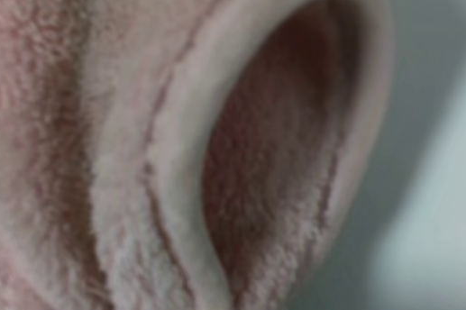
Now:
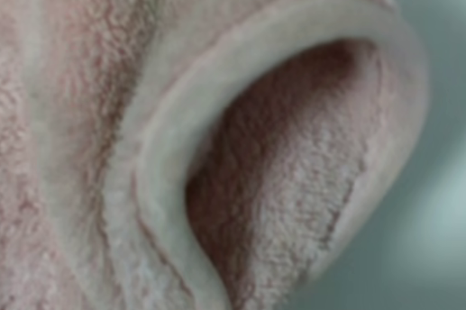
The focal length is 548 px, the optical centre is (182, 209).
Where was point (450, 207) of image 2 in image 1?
out of view
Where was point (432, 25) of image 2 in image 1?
out of view
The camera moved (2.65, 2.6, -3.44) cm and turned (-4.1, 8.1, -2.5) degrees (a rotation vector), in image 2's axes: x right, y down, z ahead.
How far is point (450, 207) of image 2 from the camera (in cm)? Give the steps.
Same point in image 1: out of view, so can't triangulate
Depth ≈ 13.9 cm
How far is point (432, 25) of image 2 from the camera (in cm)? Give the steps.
Same point in image 1: out of view, so can't triangulate
Depth ≈ 12.8 cm
